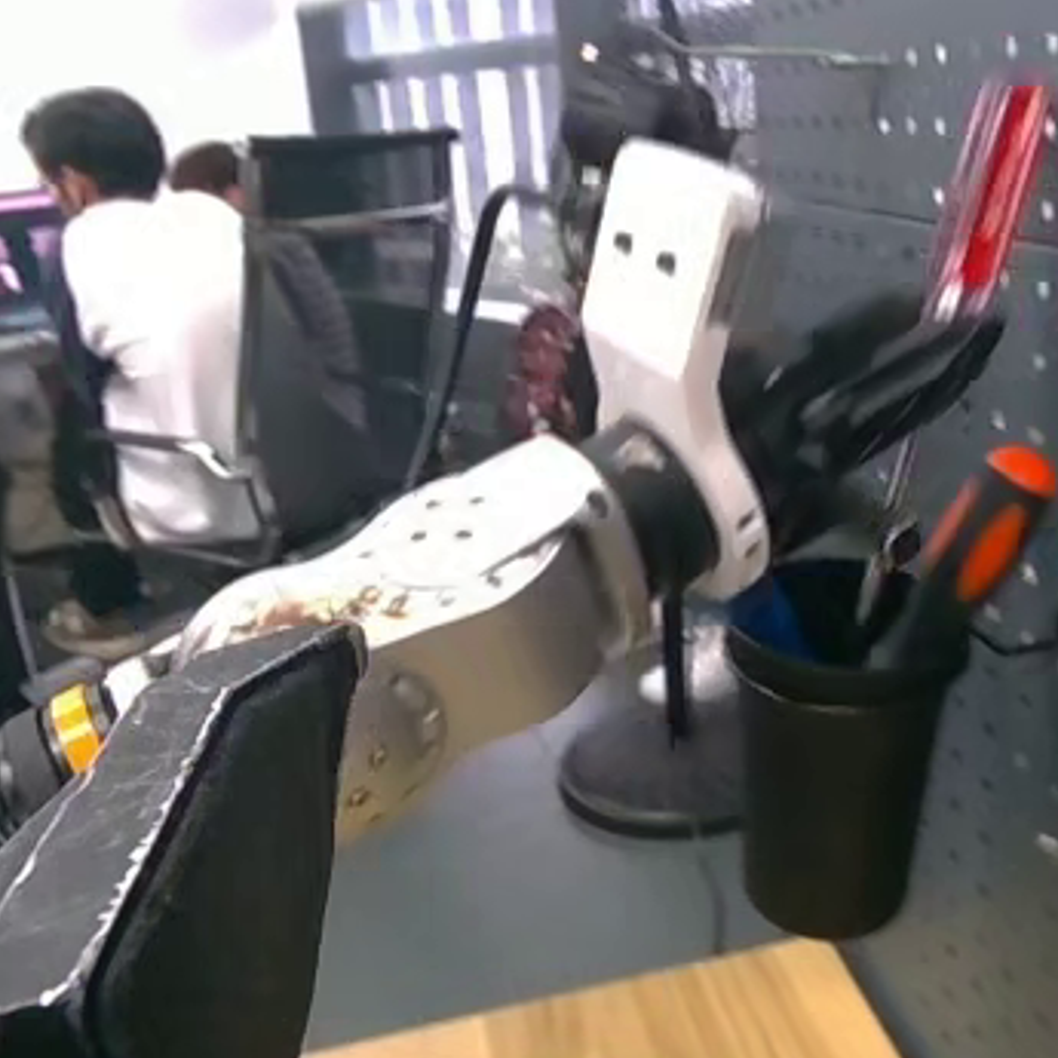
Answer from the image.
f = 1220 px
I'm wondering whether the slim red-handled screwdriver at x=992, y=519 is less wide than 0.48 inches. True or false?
false
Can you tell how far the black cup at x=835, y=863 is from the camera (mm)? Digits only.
382
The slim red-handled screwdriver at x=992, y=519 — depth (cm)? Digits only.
35.0
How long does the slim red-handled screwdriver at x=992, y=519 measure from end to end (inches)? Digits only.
3.0
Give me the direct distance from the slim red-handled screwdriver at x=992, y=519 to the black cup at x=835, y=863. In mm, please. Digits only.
120
